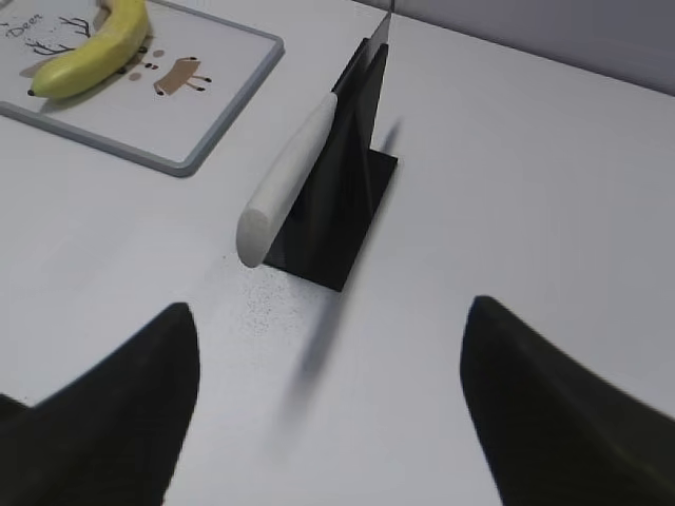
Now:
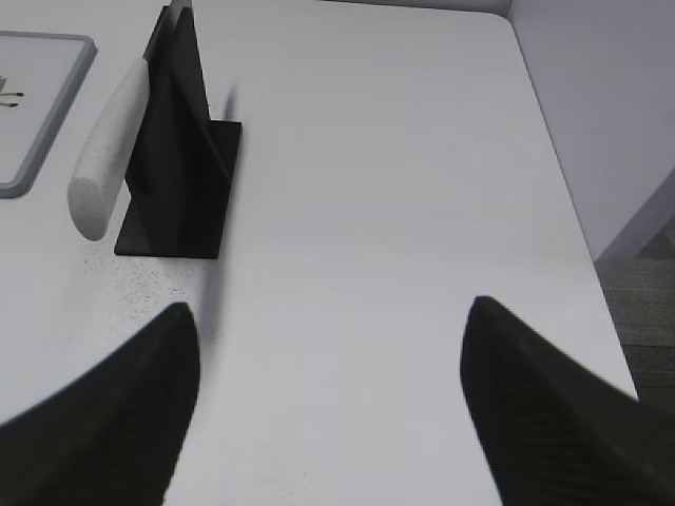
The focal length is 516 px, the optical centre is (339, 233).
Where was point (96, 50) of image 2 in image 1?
[283, 52]
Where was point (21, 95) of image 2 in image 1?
[209, 81]
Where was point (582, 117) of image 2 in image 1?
out of view
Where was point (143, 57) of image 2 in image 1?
[334, 91]
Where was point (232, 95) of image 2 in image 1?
[396, 128]
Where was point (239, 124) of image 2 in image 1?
[396, 160]
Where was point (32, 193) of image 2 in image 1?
[196, 177]
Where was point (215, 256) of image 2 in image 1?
[340, 289]
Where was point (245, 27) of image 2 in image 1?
[426, 60]
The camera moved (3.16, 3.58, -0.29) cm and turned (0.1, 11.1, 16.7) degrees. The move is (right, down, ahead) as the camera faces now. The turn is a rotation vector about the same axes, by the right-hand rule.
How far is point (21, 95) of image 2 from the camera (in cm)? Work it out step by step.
In image 1: (209, 81)
Lens distortion: small
Without the rotation = (209, 81) rotated by (-0.1, -11.1, -16.7) degrees = (55, 132)
Shift in y = 132 - 95 = 37 px
Pixels from centre = 132 - 233 = -101 px
Depth = (focal length · move down - pixels from centre · move ahead) / shift = (516 · 3.58 - (-101) · (-0.29)) / 37 = (1847.28 - 29.29) / 37 = 1817.99 / 37 = 49.1 cm
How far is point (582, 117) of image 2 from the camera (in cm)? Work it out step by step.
In image 1: out of view, so can't triangulate
Estimated depth ≈ 45.8 cm
